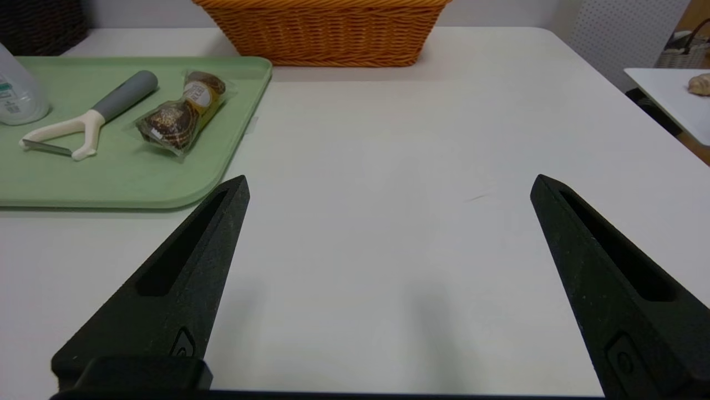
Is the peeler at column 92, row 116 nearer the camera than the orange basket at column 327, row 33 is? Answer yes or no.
Yes
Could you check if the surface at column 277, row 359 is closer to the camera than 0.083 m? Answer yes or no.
No
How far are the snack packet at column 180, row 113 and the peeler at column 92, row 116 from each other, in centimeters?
Best guess: 10.8 cm.
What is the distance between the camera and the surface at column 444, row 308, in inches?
About 8.0 in.
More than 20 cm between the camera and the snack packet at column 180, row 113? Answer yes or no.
Yes
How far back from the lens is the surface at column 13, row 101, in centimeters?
Looks like 34.1 cm.
